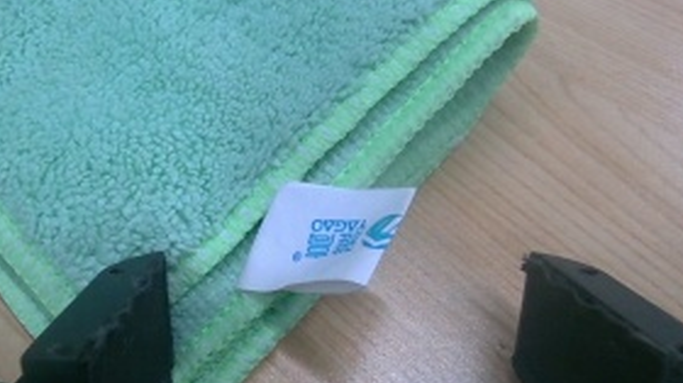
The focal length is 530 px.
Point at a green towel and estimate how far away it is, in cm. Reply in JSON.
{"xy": [103, 101], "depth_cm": 10.0}
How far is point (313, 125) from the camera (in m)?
0.090
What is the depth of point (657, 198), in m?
0.119
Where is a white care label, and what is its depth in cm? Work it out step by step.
Location: (328, 232)
Edge pixels: (324, 292), (329, 187)
Size in the image = √((329 − 324)² + (292 − 187)²) = 105 px
Real size ≈ 1.7 cm
Distance = focal length × real size ÷ size in the image = 530 × 1.7 ÷ 105 = 8.6 cm
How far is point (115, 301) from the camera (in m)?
0.073
